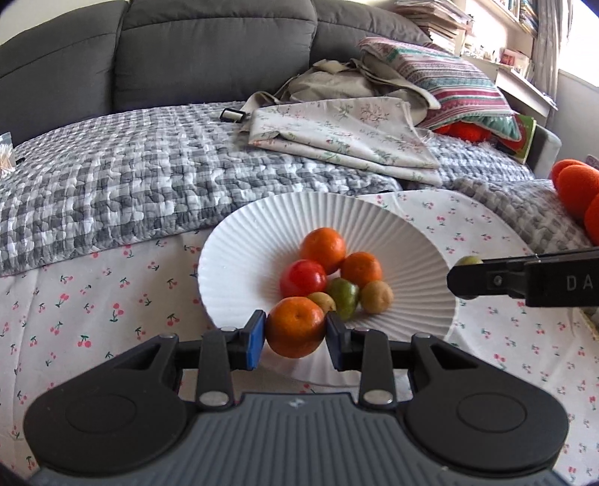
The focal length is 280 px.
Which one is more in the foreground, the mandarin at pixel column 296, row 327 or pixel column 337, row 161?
mandarin at pixel column 296, row 327
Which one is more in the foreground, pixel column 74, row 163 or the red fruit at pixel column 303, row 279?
red fruit at pixel column 303, row 279
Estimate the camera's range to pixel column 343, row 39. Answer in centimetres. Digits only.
69.2
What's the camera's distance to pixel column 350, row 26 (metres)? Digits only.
0.694
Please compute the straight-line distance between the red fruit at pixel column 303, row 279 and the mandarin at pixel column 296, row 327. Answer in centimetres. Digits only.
8.4
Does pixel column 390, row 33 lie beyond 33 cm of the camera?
yes
